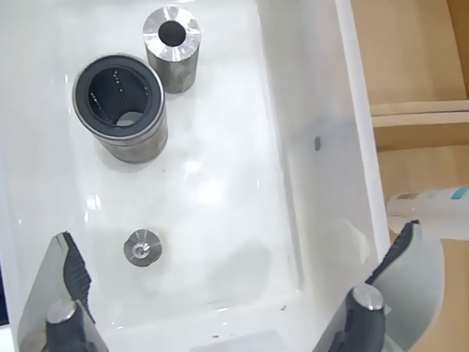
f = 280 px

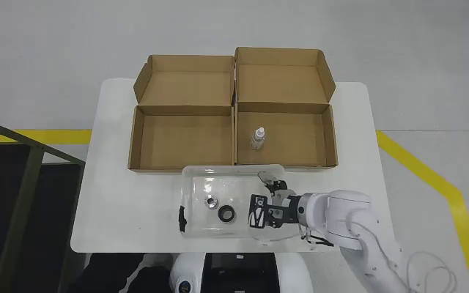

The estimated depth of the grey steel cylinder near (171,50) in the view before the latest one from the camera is 18.1 centimeters.
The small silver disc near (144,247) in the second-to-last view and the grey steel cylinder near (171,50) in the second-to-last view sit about 13.2 centimeters from each other.
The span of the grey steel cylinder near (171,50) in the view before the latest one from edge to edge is 3.4 centimeters.
